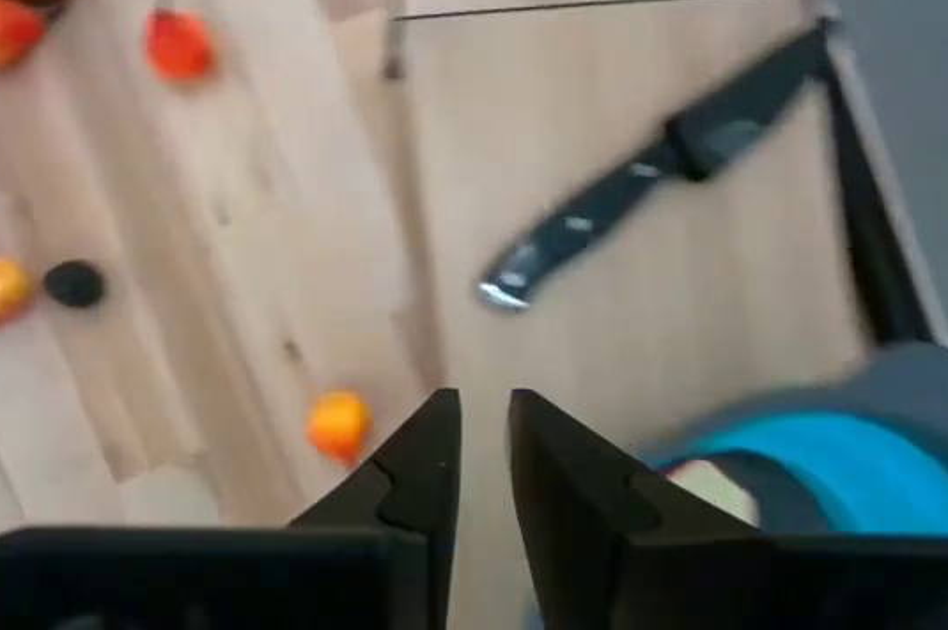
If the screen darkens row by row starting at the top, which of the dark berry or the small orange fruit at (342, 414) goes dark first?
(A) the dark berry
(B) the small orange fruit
(A) the dark berry

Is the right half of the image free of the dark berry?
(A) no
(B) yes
(B) yes

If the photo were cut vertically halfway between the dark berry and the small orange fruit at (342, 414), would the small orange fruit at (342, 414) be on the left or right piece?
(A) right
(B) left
(A) right

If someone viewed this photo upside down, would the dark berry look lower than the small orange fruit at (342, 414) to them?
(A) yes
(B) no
(A) yes

